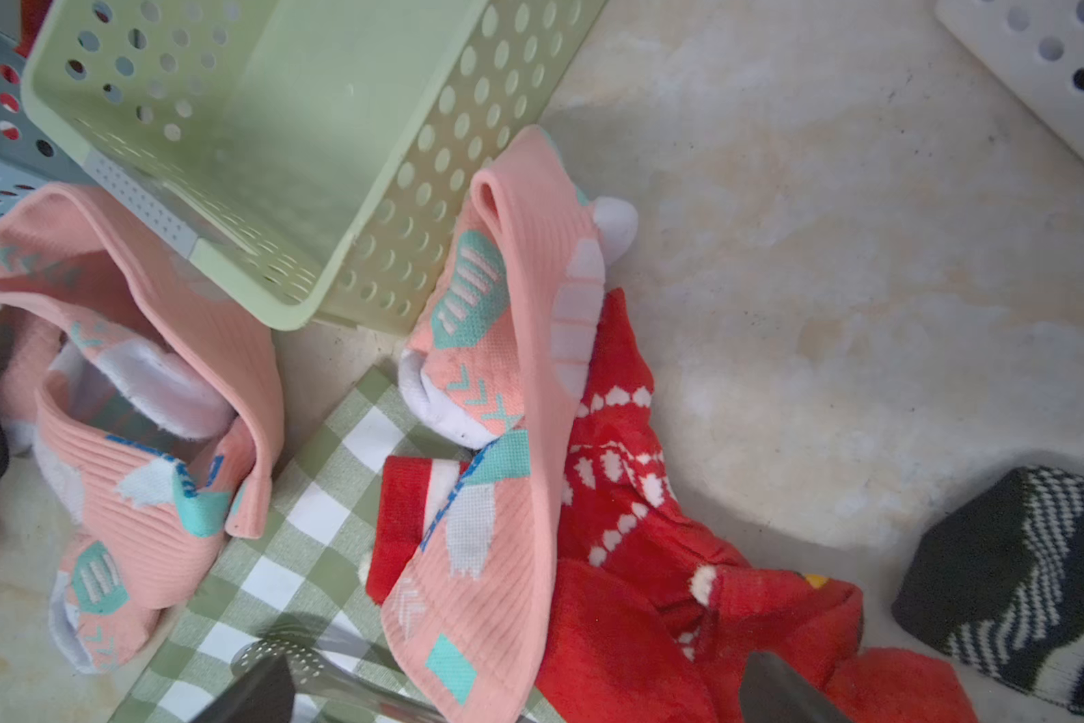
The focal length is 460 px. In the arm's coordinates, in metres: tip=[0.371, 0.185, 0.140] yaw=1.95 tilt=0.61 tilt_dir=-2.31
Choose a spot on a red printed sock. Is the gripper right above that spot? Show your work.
Red printed sock: at (639, 533)
Spot straight below the gripper: (588, 560)
Error right in the picture ≈ 0.018 m
Error up in the picture ≈ 0.006 m
Picture right, in the arm's axes = (cos(yaw), sin(yaw)) = (cos(1.95), sin(1.95)) = (-0.370, 0.929)
Picture up, in the arm's axes = (-sin(yaw), cos(yaw)) = (-0.929, -0.370)
Move = error right × picture right + error up × picture up = 0.018 × (-0.370, 0.929) + 0.006 × (-0.929, -0.370) = (-0.012, 0.015) m
New position = tip + move = (0.371, 0.185) + (-0.012, 0.015) = (0.359, 0.200) m
Length of the move = √((-0.012)² + 0.015²) = 0.019 m
Lined up (within 0.02 m)? 0.019 < 0.02, so yes
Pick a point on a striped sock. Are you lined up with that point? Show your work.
Striped sock: at (1046, 590)
Spot straight below the gripper: (588, 560)
Error right in the picture ≈ 0.155 m
Error up in the picture ≈ -0.004 m
Picture right, in the arm's axes = (cos(yaw), sin(yaw)) = (cos(1.95), sin(1.95)) = (-0.370, 0.929)
Picture up, in the arm's axes = (-sin(yaw), cos(yaw)) = (-0.929, -0.370)
Move = error right × picture right + error up × picture up = 0.155 × (-0.370, 0.929) + (-0.004) × (-0.929, -0.370) = (-0.054, 0.145) m
New position = tip + move = (0.371, 0.185) + (-0.054, 0.145) = (0.317, 0.330) m
Length of the move = √((-0.054)² + 0.145²) = 0.155 m
Lined up (within 0.02 m)? 0.155 ≥ 0.02, so no
